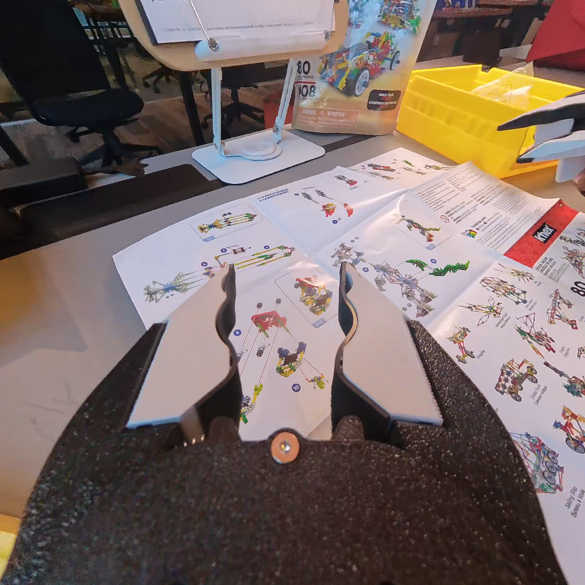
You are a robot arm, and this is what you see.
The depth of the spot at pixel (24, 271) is 0.278 m.
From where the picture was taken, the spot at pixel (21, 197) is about 0.354 m away.
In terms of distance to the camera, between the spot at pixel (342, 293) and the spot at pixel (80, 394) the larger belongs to the spot at pixel (80, 394).
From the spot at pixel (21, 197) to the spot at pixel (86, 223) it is 0.119 m.
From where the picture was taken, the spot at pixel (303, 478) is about 0.048 m away.
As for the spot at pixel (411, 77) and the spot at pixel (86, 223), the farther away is the spot at pixel (411, 77).
